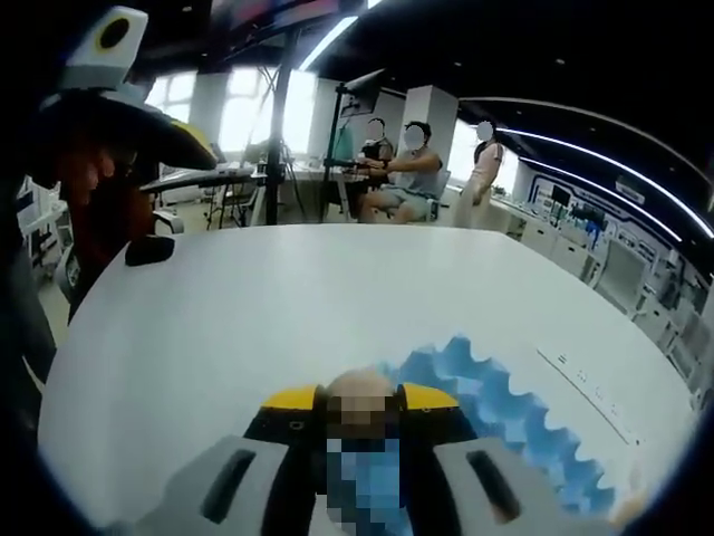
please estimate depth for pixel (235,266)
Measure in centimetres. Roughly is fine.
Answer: Roughly 30 centimetres from the viewpoint.
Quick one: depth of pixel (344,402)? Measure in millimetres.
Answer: The depth is 101 millimetres.
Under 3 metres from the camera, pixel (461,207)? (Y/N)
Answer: Y
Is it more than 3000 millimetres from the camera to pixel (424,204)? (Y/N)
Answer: N
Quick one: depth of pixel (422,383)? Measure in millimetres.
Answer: 154 millimetres, roughly.
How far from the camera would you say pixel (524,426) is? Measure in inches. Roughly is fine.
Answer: Roughly 4 inches from the viewpoint.
